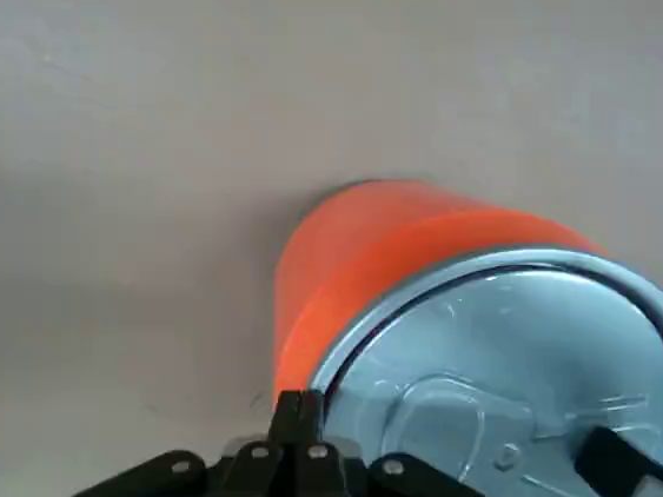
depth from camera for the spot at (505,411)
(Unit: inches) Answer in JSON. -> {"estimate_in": 6.6}
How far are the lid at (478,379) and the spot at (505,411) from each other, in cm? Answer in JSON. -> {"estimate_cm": 1.7}
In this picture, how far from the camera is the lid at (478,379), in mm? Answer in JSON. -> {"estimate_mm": 163}
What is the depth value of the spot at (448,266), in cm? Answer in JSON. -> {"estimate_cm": 14.9}
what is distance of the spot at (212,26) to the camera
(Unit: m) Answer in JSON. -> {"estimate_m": 0.314}
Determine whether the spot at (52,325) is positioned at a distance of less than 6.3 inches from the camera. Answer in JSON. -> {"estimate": false}
